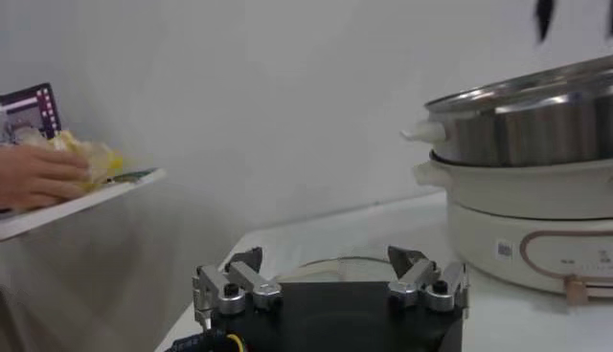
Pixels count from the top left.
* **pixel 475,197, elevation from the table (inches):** 4.3
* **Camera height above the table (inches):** 9.9
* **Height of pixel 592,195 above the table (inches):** 4.6
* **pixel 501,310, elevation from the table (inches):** 0.0
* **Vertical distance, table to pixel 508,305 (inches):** 0.0
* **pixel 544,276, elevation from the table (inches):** 1.2
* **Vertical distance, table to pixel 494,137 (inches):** 7.0
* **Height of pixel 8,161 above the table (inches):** 11.4
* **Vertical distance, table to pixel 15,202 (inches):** 9.1
